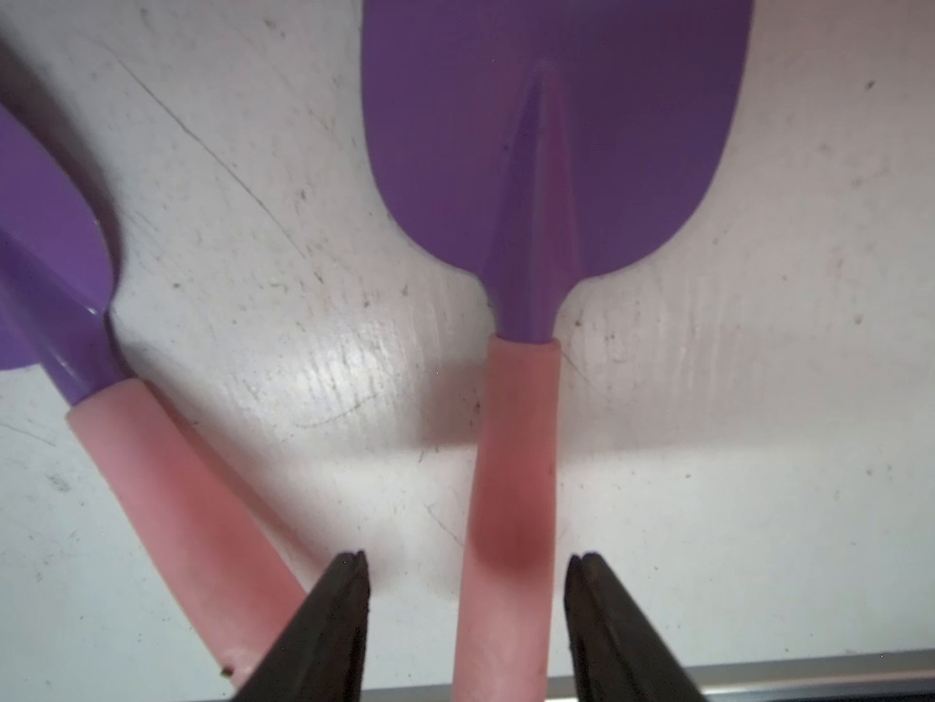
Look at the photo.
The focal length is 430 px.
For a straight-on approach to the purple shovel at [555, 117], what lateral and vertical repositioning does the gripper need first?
Right: 0.015 metres; up: 0.085 metres
